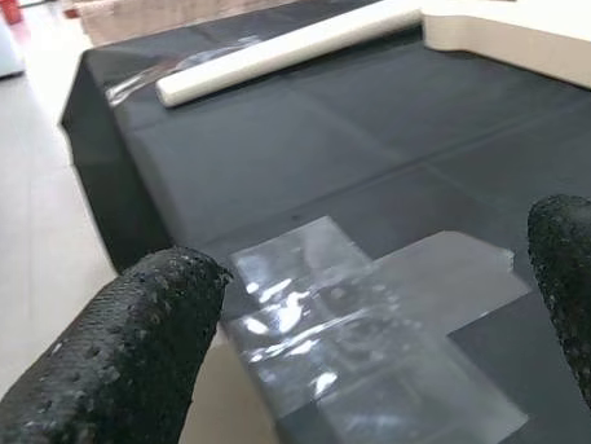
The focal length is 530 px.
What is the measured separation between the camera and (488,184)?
28.7 cm

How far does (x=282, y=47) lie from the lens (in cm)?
51.2

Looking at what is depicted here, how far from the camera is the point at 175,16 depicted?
1149 mm

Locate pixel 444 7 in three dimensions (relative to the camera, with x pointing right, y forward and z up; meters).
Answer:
(0.143, 0.490, 0.206)

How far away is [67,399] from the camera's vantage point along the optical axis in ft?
0.205

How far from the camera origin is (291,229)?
286 millimetres

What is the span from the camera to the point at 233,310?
9.54 inches

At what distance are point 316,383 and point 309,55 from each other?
1.303ft

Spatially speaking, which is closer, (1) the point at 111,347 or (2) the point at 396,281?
(1) the point at 111,347

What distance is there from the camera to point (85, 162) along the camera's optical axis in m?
0.777

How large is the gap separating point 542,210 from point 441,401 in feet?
0.340

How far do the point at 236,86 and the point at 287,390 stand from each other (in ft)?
1.195

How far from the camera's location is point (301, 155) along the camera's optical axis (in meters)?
0.357

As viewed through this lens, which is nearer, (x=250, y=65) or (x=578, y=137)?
(x=578, y=137)

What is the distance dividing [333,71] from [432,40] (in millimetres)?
106

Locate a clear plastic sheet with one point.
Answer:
[367, 352]

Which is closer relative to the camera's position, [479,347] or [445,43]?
[479,347]

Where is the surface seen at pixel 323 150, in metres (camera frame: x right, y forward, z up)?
(0.020, 0.357, 0.049)
